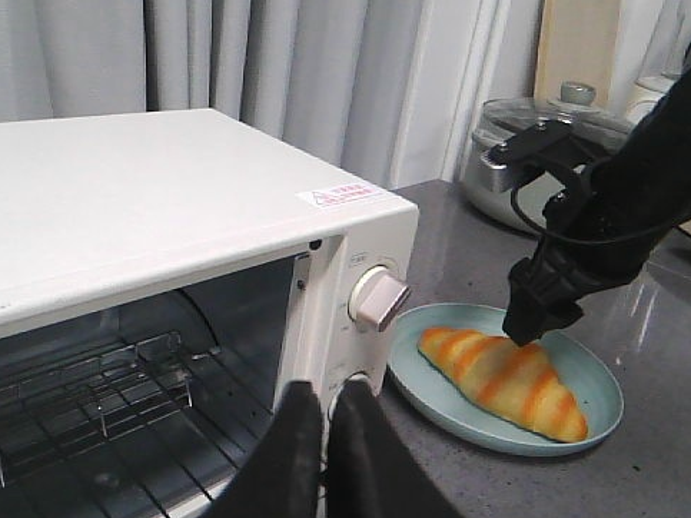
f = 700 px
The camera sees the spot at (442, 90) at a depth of 106.8 cm.
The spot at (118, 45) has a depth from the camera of 65.9 cm.
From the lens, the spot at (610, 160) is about 45.3 cm away.
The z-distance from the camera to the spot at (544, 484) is 51.0 cm.
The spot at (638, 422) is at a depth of 58.7 cm.
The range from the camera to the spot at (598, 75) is 122.7 cm.
